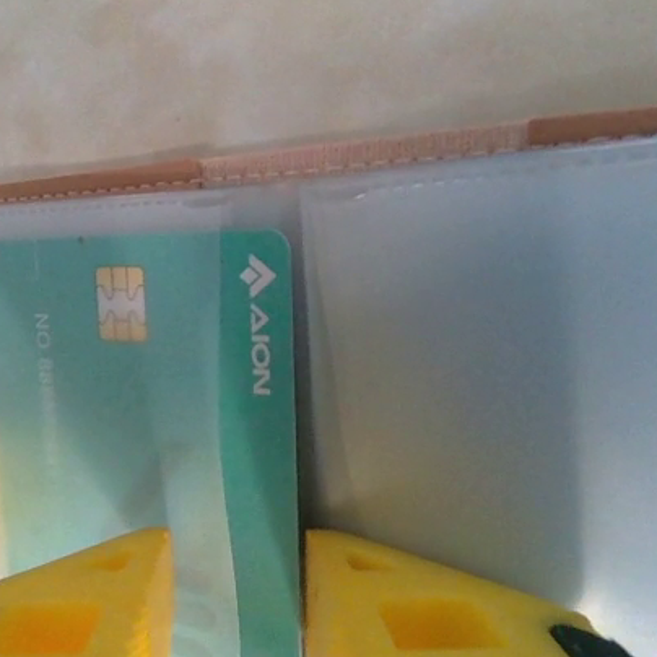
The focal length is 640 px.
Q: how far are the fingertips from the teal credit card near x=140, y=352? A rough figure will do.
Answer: About 3 cm straight-line.
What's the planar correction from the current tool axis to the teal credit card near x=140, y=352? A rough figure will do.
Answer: It's 1 cm to the left and 3 cm up.
